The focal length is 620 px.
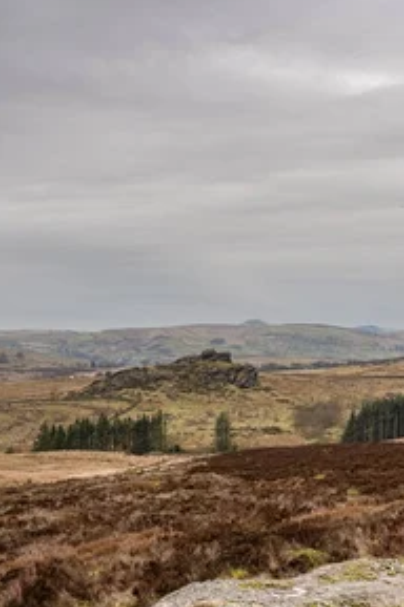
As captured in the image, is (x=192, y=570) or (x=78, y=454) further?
(x=78, y=454)

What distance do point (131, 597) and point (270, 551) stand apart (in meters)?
3.35

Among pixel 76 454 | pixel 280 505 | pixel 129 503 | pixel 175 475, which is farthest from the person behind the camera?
pixel 76 454

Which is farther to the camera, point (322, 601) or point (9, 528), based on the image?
point (9, 528)

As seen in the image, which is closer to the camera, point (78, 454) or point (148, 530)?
point (148, 530)

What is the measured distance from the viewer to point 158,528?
671 inches

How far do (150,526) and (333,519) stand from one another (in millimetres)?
5891

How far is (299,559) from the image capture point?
11.6m

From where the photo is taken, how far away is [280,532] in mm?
13901

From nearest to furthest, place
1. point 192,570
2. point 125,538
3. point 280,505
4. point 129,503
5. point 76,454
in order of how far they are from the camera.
1. point 192,570
2. point 125,538
3. point 280,505
4. point 129,503
5. point 76,454

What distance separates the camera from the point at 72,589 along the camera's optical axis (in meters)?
10.9

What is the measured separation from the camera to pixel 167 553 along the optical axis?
12.8m

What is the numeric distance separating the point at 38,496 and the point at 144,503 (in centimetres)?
993

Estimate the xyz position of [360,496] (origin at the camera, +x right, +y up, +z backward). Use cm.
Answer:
(567, -706, -2120)

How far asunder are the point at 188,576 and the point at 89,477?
131 ft

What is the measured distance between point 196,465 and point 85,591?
35.4 metres

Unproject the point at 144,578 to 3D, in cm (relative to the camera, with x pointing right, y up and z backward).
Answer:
(-103, -505, -1092)

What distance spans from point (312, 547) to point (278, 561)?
1.20m

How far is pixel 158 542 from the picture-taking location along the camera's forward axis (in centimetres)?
1382

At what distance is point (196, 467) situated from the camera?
42159 mm

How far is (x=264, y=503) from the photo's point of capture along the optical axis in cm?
2096

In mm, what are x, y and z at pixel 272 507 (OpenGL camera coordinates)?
(2314, -6826, -19669)

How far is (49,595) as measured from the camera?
1060 cm
